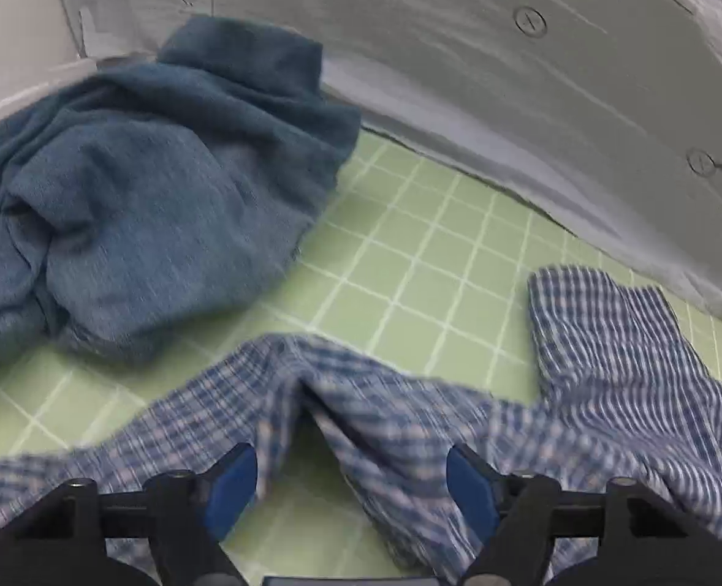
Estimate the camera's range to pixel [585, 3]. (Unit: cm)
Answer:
27.9
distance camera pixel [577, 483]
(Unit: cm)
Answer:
19.6
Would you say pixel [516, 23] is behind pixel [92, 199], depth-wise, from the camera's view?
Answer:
yes
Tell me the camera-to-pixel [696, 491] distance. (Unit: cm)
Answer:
20.7
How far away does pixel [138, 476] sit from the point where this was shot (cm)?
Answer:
18.3
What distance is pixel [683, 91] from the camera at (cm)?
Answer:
28.0
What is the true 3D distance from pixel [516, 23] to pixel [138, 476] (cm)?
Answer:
41.8
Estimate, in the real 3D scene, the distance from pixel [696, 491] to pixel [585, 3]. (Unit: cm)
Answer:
35.6
